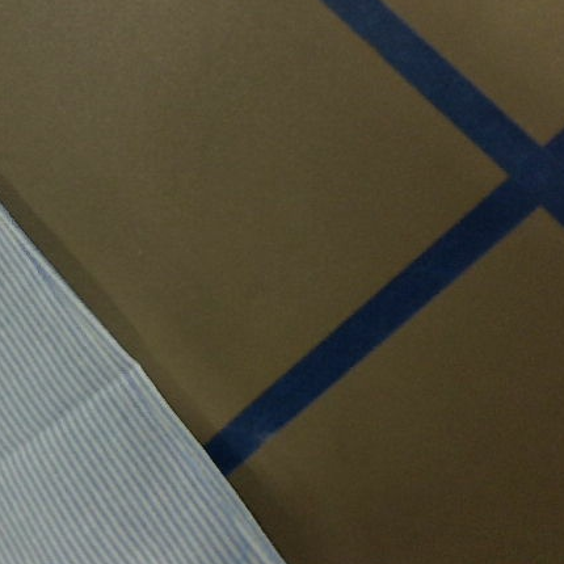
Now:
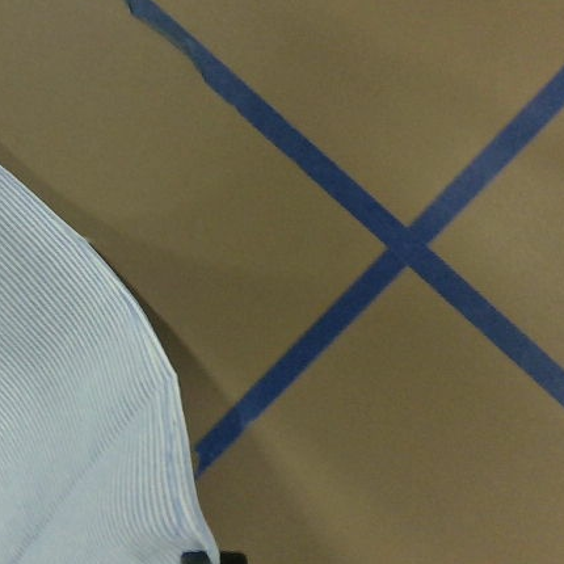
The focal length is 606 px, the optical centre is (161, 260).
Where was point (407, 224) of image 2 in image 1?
[543, 143]
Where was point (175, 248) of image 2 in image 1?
[185, 166]
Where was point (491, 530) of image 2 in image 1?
out of view
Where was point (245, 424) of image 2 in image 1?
[269, 435]
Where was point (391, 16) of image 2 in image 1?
out of view
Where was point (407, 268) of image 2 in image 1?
[539, 209]
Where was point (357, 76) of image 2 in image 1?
out of view
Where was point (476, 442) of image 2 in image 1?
out of view
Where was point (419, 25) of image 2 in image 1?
out of view
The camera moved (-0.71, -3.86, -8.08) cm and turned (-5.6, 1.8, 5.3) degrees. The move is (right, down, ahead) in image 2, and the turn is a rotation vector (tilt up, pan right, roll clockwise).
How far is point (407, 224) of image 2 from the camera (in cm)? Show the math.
In image 1: (543, 143)
Lens distortion: small
Without the rotation = (543, 143) rotated by (5.6, -1.8, -5.3) degrees = (511, 49)
Shift in y = 49 - 224 = -175 px
Pixels from centre = 49 - 260 = -211 px
Depth = (focal length * move down - pixels from centre * move ahead) / shift = (606 * (-3.86) - (-211) * (-8.08)) / (-175) = (-2339.16 - 1704.88) / (-175) = -4044.04 / (-175) = 23.1 cm
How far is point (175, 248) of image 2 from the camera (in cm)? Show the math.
In image 1: (185, 166)
Lens distortion: small
Without the rotation = (185, 166) rotated by (5.6, -1.8, -5.3) degrees = (155, 103)
Shift in y = 103 - 248 = -145 px
Pixels from centre = 103 - 260 = -157 px
Depth = (focal length * move down - pixels from centre * move ahead) / shift = (606 * (-3.86) - (-157) * (-8.08)) / (-145) = (-2339.16 - 1268.56) / (-145) = -3607.72 / (-145) = 24.9 cm
